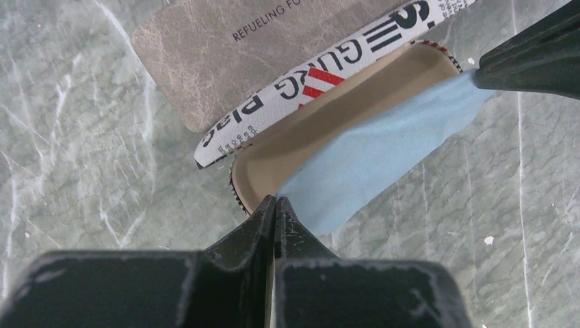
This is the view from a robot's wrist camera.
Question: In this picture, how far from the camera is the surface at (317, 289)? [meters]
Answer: 0.032 meters

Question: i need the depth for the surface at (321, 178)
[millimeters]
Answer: 156 millimeters

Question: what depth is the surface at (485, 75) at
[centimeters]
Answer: 13.0 centimeters

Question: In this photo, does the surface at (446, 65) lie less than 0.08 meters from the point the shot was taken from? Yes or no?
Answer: No

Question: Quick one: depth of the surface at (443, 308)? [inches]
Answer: 1.2 inches

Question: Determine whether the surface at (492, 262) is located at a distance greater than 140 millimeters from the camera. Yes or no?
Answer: Yes

